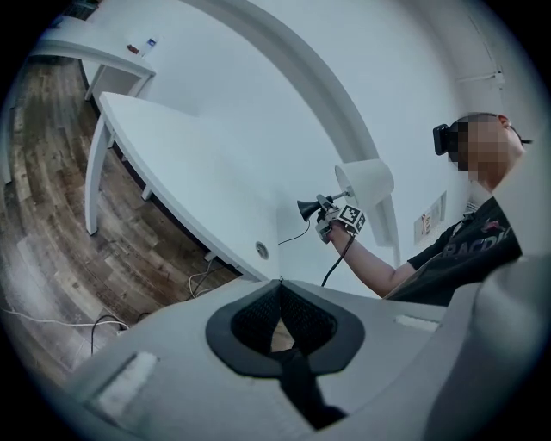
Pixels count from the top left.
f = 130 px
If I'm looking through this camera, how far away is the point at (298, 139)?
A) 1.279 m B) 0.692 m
B
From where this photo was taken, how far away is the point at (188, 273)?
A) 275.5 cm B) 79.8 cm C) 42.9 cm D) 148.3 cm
B
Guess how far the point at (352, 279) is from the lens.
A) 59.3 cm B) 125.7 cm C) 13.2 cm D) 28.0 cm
B
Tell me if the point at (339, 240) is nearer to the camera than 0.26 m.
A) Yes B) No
B
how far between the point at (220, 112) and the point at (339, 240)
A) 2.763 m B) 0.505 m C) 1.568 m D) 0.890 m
D
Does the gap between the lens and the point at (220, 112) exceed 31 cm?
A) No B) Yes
B
